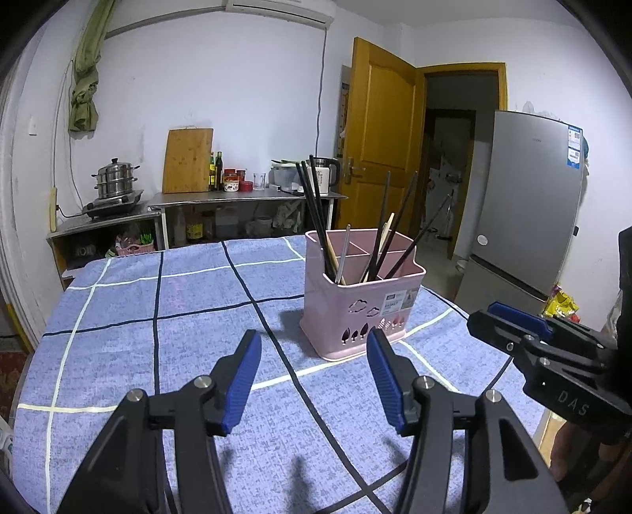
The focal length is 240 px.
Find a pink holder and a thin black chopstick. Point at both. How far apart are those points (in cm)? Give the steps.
Pink holder: at (339, 314), depth ~ 26.7 cm
Thin black chopstick: at (400, 261), depth ~ 26.9 cm
Difference in the image plane ~ 9.4 cm
Depth difference = 26.9 - 26.7 = 0.2 cm
Distance = sqrt(difference in the image plane**2 + depth difference**2) = sqrt(9.4**2 + 0.2**2) = 9.4 cm
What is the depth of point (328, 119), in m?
1.663
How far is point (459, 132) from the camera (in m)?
2.520
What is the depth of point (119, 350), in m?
0.241
